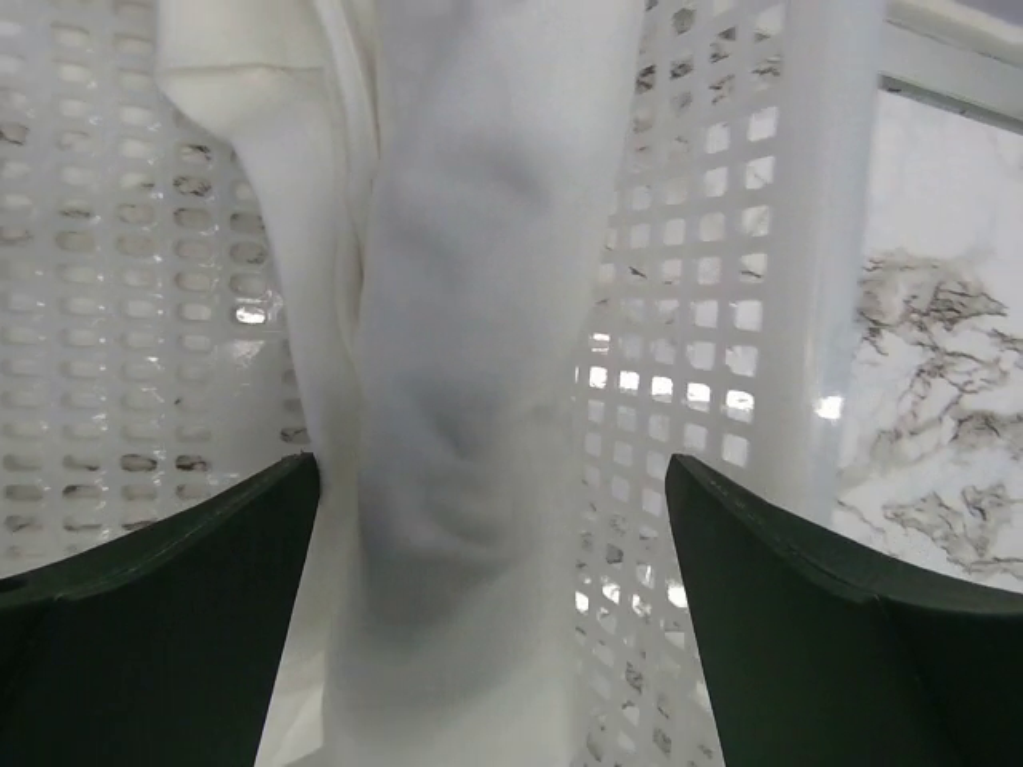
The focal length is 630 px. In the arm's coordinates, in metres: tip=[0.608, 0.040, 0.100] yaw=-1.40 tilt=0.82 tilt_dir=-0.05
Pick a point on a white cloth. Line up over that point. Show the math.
White cloth: at (438, 288)
Going straight down, the gripper lands at: (488, 469)
Error right in the picture ≈ -0.013 m
Error up in the picture ≈ 0.042 m
Picture right, in the arm's axes = (cos(yaw), sin(yaw)) = (cos(-1.40), sin(-1.40)) = (0.170, -0.985)
Picture up, in the arm's axes = (-sin(yaw), cos(yaw)) = (0.985, 0.170)
Move = error right × picture right + error up × picture up = -0.013 × (0.170, -0.985) + 0.042 × (0.985, 0.170) = (0.039, 0.020) m
New position = tip + move = (0.608, 0.040) + (0.039, 0.020) = (0.647, 0.060) m
Length of the move = √(0.039² + 0.020²) = 0.044 m
Lined up before moving (within 0.02 m)? 0.044 ≥ 0.02, so no
